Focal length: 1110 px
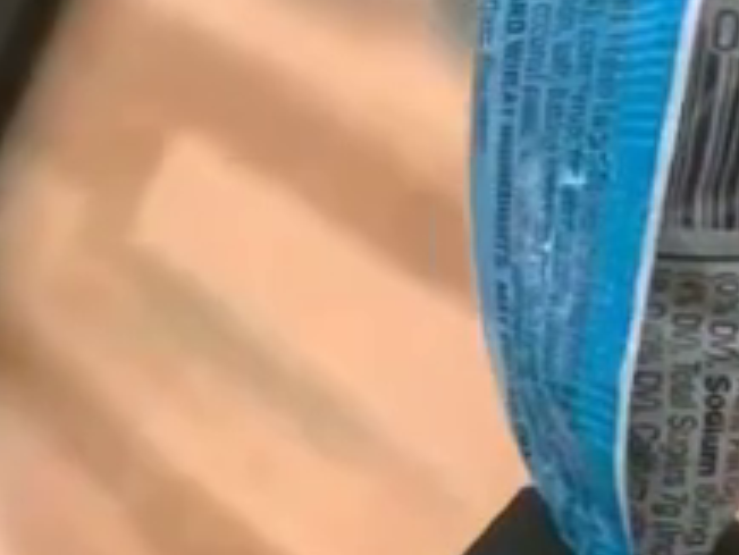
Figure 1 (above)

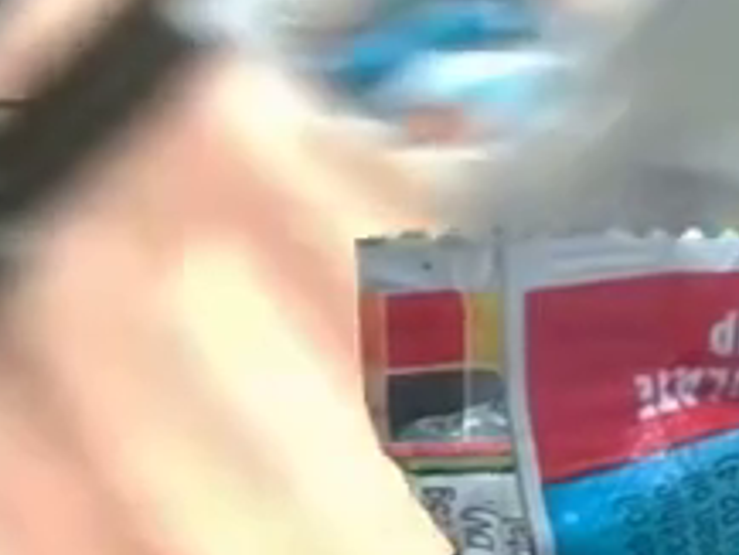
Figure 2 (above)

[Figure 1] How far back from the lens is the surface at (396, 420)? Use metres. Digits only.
0.329

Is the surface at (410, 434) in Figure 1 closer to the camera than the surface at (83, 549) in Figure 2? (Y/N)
Y

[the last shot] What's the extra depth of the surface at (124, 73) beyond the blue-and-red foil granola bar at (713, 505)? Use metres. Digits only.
0.557

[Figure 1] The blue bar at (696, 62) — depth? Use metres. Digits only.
0.068

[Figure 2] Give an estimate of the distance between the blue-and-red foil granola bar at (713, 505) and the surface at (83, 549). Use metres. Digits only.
0.453

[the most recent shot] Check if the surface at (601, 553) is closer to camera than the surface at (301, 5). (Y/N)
Y

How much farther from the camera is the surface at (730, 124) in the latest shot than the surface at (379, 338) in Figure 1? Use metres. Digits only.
0.083

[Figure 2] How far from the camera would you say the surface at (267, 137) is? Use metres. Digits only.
0.562

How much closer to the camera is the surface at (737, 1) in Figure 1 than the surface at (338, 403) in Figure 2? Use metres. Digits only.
0.389

